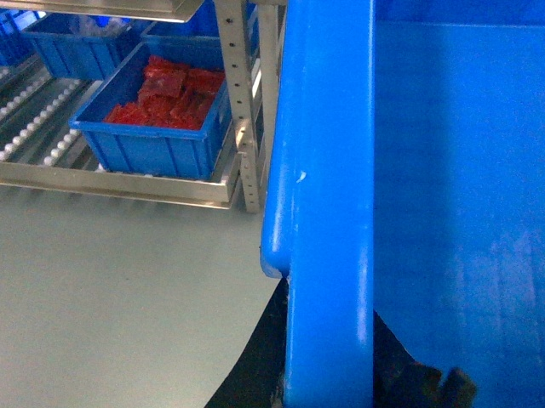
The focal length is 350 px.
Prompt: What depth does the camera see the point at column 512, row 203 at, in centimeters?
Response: 22.8

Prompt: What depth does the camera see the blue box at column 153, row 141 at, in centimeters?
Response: 91.6

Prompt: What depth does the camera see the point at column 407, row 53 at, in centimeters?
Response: 26.0

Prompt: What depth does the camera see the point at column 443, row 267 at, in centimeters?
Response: 21.8

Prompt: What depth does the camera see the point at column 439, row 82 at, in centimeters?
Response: 25.2

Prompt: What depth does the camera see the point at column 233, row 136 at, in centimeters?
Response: 106.8

